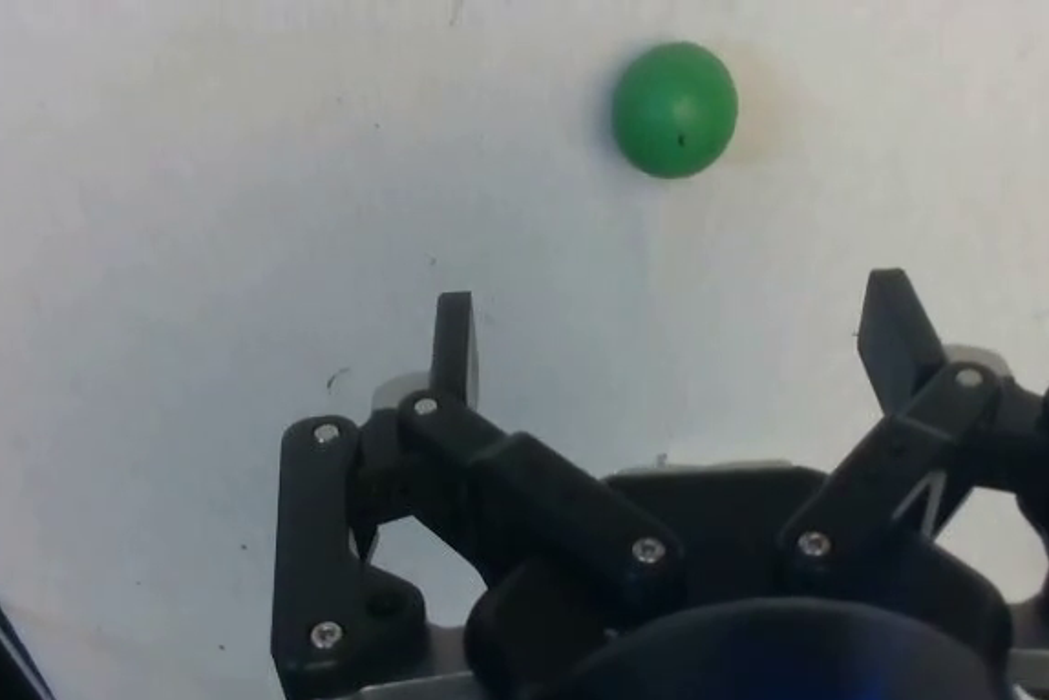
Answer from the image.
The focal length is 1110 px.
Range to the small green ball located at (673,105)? 36.2 cm
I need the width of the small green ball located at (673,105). 4.1 cm
